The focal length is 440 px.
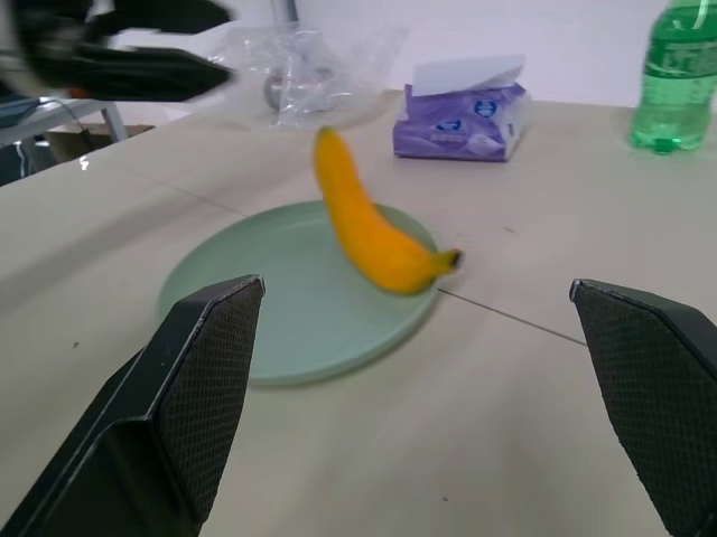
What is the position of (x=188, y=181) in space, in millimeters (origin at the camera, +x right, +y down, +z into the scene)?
(-206, -107, 554)

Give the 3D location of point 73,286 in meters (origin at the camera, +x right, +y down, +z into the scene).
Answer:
(-0.246, 0.017, 0.385)

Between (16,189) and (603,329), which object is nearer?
(603,329)

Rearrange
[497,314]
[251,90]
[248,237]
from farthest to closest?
[251,90] → [248,237] → [497,314]

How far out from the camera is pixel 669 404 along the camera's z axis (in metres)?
0.07

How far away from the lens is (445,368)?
0.25 m

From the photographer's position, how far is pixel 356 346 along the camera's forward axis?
263mm

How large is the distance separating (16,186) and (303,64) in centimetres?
45.5

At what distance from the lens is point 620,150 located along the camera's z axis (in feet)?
1.44

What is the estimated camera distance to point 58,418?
26.4cm

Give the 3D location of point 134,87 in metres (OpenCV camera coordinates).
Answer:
(-0.116, -0.095, 0.232)

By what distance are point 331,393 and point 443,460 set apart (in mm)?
72

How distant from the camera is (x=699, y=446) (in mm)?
63

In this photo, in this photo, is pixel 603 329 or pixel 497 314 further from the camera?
pixel 497 314

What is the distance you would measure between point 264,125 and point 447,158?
13.04 inches

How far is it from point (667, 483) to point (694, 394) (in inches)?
0.66

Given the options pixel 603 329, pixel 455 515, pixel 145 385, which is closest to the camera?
pixel 145 385

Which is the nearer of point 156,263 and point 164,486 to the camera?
point 164,486

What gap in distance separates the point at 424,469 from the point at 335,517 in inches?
1.74

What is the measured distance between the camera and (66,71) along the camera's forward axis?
22.3 cm

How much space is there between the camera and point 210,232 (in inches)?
17.00

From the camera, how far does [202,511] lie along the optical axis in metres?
0.07

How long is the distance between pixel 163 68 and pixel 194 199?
0.28 metres
